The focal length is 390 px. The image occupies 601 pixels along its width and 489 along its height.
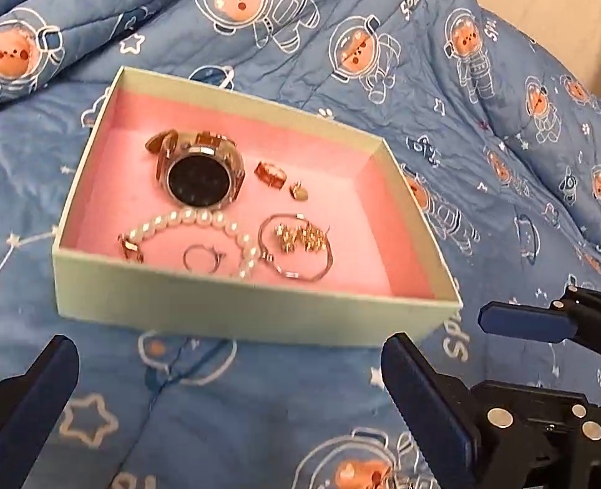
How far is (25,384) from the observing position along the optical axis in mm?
71

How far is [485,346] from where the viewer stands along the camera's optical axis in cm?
26.1

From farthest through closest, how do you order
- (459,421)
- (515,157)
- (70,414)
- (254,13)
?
(515,157)
(254,13)
(70,414)
(459,421)

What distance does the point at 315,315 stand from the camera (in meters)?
0.169

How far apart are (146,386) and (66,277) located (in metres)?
0.057

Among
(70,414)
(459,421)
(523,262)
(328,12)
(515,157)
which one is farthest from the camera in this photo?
(515,157)

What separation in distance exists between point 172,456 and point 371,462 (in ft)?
0.312

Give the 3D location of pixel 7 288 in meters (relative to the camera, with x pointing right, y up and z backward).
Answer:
(-0.124, -0.021, -0.129)

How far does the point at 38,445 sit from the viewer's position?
0.068 metres

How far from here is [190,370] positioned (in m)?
0.157

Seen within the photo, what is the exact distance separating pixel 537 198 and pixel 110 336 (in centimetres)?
62.7

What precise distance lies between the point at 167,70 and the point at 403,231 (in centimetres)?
22.3

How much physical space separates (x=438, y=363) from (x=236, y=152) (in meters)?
0.190

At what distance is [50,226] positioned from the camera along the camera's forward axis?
15.9 cm

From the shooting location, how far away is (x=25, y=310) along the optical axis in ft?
0.424

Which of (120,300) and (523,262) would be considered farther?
(523,262)

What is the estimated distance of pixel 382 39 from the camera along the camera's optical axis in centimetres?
37.4

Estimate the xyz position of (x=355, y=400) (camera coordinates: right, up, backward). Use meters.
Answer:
(0.031, -0.080, -0.186)

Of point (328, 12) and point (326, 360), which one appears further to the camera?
point (328, 12)

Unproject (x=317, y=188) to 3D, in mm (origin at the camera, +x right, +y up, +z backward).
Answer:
(13, 41, -286)

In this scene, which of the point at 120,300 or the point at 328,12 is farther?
the point at 328,12

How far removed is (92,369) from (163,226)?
0.089 meters

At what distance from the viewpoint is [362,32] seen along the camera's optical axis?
0.356 metres
